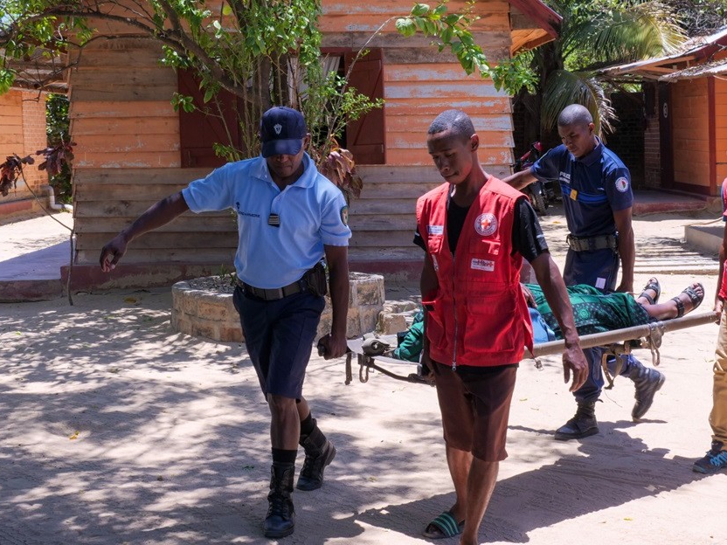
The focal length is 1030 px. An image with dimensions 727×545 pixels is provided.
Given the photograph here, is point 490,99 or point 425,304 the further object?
point 490,99

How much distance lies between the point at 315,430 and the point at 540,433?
164cm

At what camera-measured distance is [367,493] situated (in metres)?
4.98

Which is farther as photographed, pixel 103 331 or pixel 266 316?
pixel 103 331

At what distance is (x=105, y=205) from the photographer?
37.0 feet

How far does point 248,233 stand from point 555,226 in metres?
14.1

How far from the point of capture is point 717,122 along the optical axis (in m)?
18.8

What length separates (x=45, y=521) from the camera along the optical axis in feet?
14.9

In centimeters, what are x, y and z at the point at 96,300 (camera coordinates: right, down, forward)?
(-278, 29, 1074)

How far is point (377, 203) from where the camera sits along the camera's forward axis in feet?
37.0

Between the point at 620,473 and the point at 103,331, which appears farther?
the point at 103,331

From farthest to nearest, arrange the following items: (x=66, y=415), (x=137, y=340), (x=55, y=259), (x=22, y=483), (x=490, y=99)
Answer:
(x=55, y=259)
(x=490, y=99)
(x=137, y=340)
(x=66, y=415)
(x=22, y=483)

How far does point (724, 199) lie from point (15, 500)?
382 cm

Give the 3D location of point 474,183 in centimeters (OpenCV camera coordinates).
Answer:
(43, -35, 402)

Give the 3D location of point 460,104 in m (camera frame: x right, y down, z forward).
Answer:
(1.05, -1.80, 11.01)

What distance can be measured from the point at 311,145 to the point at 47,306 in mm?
3289

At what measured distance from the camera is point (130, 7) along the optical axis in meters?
10.9

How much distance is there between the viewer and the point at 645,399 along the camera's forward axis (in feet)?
19.6

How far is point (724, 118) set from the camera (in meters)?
18.8

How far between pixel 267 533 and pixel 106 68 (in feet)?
25.4

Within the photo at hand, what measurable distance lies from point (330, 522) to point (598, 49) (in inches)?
664

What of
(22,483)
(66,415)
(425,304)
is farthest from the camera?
(66,415)

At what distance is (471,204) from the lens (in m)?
4.00
